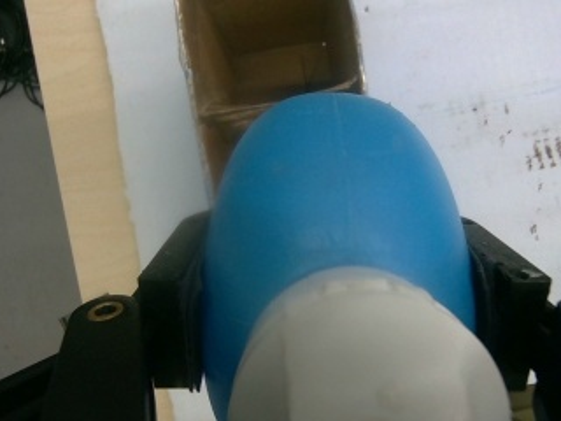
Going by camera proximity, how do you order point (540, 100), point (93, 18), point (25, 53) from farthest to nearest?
point (25, 53) > point (93, 18) > point (540, 100)

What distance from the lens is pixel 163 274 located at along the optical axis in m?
0.077

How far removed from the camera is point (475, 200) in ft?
1.273

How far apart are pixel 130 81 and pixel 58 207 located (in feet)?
2.881

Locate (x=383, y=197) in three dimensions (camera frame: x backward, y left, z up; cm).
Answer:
(-7.7, -2.1, 0.3)

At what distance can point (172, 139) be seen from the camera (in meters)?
0.411

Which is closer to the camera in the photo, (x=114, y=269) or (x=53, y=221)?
(x=114, y=269)

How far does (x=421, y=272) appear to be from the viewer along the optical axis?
0.242 feet

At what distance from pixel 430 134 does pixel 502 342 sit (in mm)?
346

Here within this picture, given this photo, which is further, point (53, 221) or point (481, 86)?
point (53, 221)

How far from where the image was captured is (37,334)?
3.809ft

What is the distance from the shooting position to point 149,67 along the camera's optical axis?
409 mm

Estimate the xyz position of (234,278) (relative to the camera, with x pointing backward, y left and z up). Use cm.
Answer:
(-7.7, 0.9, -1.4)

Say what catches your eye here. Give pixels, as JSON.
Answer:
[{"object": "white cap", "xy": [363, 351]}]

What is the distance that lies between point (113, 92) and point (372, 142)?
405mm

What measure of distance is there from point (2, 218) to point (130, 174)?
0.987m

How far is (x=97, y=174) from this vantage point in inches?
17.08

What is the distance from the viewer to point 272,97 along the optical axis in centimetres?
39.1
